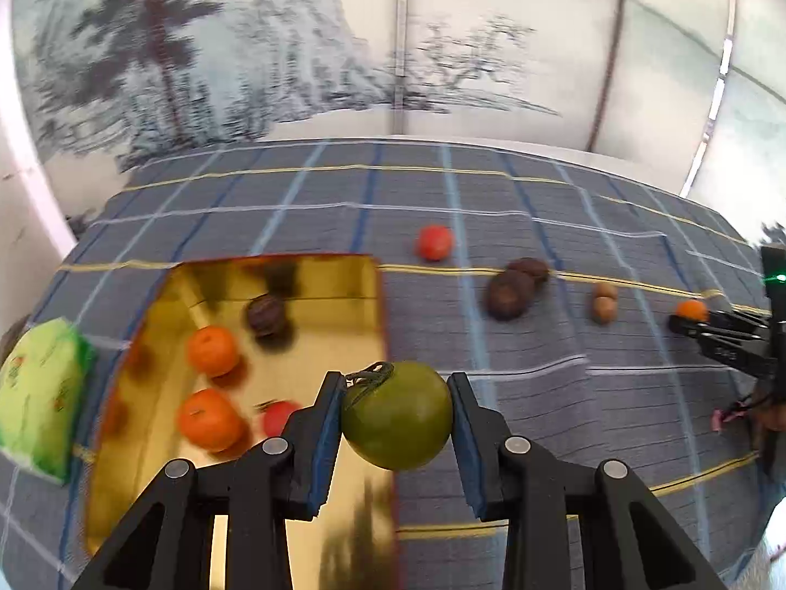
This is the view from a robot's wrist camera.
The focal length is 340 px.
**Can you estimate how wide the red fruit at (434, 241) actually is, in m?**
about 0.031 meters

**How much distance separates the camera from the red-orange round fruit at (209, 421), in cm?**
about 16.7 centimeters

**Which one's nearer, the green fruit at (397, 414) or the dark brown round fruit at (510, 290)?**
the green fruit

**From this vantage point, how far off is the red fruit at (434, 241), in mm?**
about 305 millimeters

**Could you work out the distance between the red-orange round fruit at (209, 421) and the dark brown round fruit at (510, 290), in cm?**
about 23.4 centimeters

